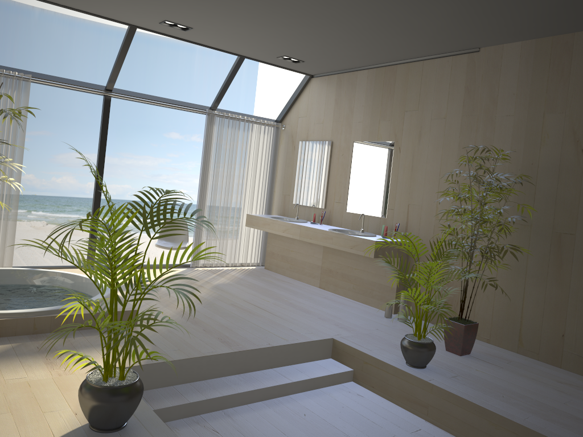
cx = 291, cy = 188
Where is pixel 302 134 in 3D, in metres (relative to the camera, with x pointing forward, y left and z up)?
(6.97, -0.15, 0.75)

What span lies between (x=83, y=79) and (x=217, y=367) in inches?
546

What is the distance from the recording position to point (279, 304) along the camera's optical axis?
520 cm

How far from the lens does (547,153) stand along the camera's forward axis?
4.29 m

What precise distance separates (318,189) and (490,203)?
2633mm

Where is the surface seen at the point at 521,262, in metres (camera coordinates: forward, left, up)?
(4.39, -2.01, -0.65)

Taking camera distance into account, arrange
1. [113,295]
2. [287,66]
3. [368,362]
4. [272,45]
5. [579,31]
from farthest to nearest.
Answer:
[287,66] → [272,45] → [579,31] → [368,362] → [113,295]

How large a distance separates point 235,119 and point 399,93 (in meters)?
2.30

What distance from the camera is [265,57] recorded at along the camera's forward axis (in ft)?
20.2

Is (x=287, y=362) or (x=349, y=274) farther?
(x=349, y=274)

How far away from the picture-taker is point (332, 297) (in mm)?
5812

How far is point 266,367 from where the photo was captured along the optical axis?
383 cm

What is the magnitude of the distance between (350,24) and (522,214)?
2280mm

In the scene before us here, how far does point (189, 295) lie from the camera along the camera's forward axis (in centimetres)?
518

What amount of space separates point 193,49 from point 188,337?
14.2 m

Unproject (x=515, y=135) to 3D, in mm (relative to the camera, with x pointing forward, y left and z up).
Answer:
(4527, -2013, 473)

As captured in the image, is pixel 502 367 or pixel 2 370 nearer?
pixel 2 370

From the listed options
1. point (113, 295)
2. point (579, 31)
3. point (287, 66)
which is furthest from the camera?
point (287, 66)

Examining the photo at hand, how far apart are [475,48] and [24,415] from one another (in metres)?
4.65

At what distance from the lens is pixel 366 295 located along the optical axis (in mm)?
5611

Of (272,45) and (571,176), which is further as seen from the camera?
(272,45)

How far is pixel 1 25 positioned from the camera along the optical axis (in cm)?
1403

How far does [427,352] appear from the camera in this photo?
3640 millimetres
